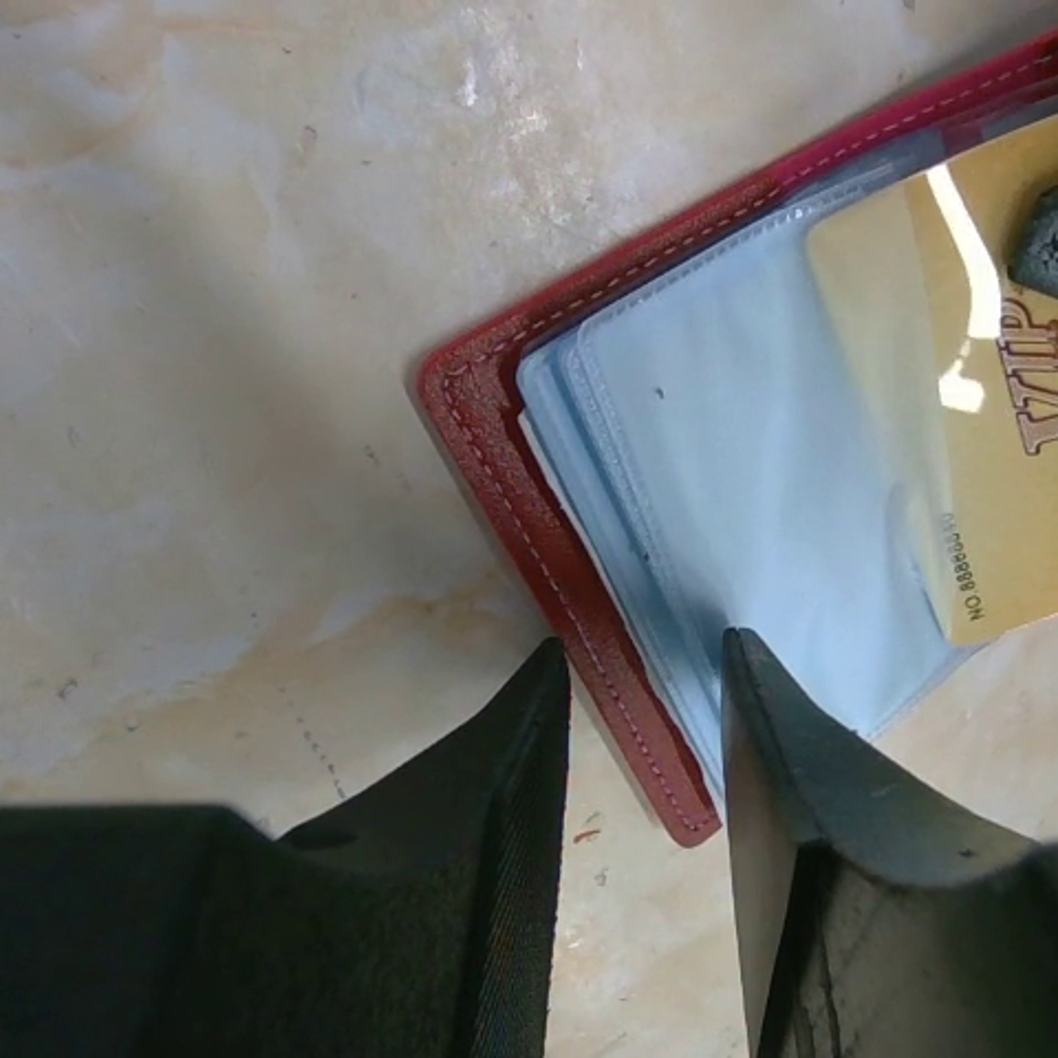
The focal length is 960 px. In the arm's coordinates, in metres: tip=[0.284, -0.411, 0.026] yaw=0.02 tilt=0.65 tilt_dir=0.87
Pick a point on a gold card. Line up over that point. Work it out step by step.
Gold card: pixel (1045, 441)
Where the gripper would land: (650, 652)
Gap right in the picture ≈ 0.064 m
Gap up in the picture ≈ 0.029 m
Picture right, in the arm's axes = (cos(yaw), sin(yaw)) = (cos(0.02), sin(0.02)) = (1.000, 0.020)
Picture up, in the arm's axes = (-sin(yaw), cos(yaw)) = (-0.020, 1.000)
Move = gap right · picture right + gap up · picture up = 0.064 · (1.000, 0.020) + 0.029 · (-0.020, 1.000) = (0.063, 0.030) m
Goal = tip + move = (0.284, -0.411) + (0.063, 0.030) = (0.347, -0.381) m
Length of the move = √(0.063² + 0.030²) = 0.070 m
Lined up before moving (within 0.02 m)? 0.070 ≥ 0.02, so no
